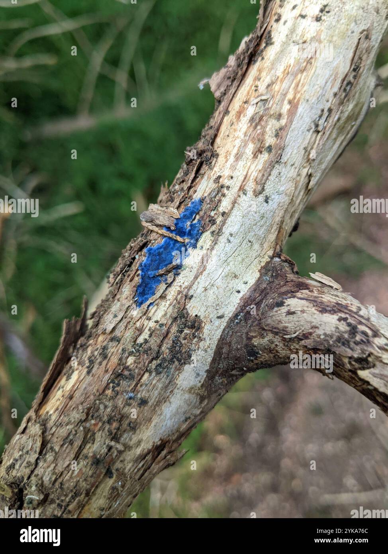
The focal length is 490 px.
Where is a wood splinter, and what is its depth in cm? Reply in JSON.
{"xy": [162, 231], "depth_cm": 17.2}
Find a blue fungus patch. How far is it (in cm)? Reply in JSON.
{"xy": [168, 252], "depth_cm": 17.1}
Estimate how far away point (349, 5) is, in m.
0.161
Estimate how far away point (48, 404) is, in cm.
17.3
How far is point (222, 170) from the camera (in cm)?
17.0
